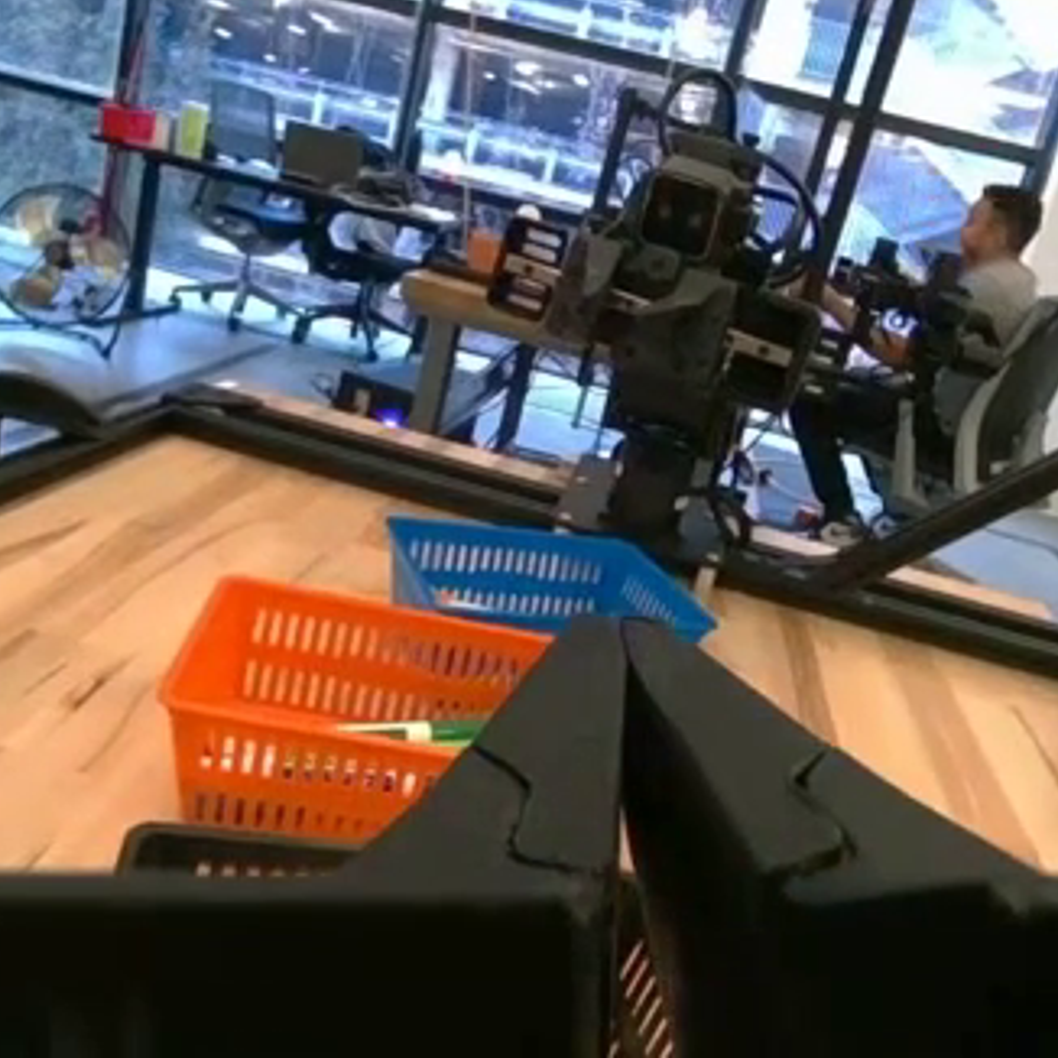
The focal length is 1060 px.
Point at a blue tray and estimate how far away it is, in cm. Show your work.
Position in the image: (514, 576)
Opposite edges: (392, 565), (692, 597)
Apparent size = sqrt((692 - 392)^2 + (597 - 565)^2) = 302 px
Actual size: about 16.0 cm
Depth = focal length * actual size / apparent size = 1060 * 16.0 / 302 = 56.2 cm
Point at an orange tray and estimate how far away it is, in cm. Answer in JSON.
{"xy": [300, 663], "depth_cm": 46.0}
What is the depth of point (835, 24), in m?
3.65
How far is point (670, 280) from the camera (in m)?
0.59
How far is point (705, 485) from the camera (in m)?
0.75
